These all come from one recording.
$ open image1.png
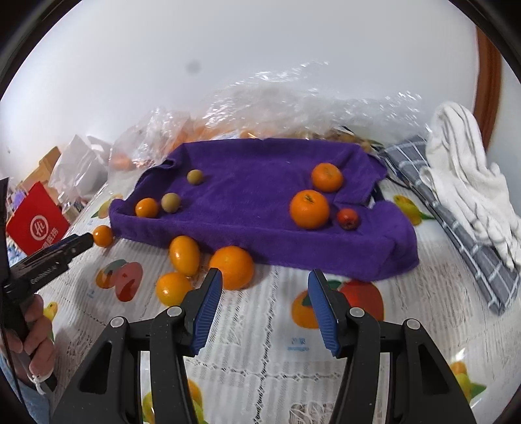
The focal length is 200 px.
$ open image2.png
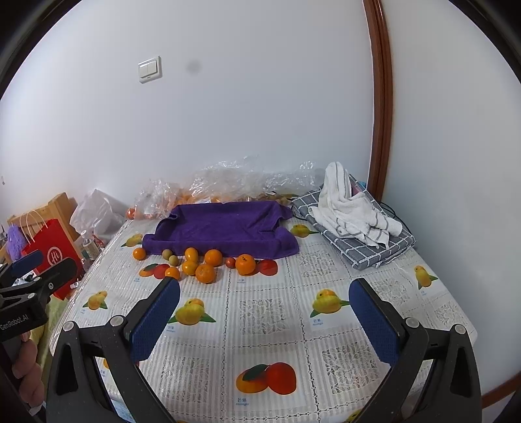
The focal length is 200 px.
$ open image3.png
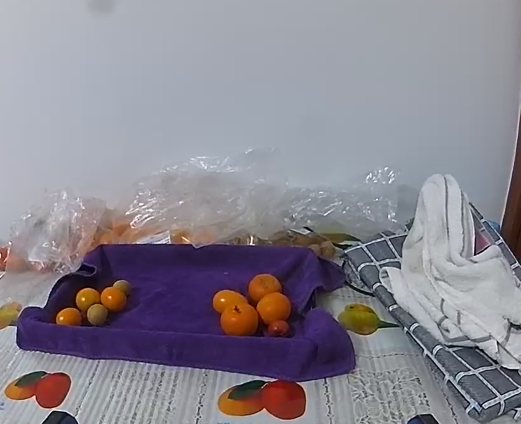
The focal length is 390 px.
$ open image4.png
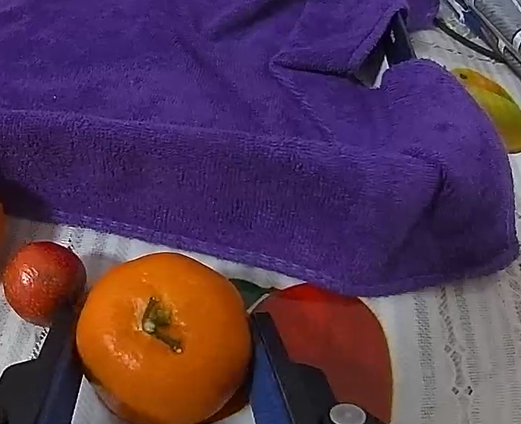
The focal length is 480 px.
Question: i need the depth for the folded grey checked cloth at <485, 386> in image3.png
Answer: ~30.6 cm.

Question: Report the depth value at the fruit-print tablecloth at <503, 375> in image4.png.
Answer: ~13.0 cm.

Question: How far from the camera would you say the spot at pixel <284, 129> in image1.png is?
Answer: ~32.0 cm.

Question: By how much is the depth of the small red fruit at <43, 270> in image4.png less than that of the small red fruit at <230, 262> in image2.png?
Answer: 30.0 cm.

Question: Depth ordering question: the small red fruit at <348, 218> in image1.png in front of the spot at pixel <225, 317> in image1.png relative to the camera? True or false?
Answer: False.

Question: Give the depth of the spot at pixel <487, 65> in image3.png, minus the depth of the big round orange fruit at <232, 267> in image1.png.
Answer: 39.7 cm.

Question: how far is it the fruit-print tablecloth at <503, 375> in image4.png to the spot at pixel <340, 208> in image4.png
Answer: ~7.5 cm.

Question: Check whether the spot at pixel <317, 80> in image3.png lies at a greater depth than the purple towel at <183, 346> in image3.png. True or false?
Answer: True.

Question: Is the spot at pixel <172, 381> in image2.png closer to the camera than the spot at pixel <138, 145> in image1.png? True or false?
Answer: True.

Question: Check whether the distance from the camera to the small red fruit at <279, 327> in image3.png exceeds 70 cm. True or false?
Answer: False.

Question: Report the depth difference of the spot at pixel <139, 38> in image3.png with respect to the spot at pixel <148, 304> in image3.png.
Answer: ~8.5 cm.

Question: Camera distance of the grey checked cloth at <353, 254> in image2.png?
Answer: ~39.4 cm.

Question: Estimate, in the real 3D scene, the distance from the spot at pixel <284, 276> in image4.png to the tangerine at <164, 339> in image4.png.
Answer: ~5.8 cm.

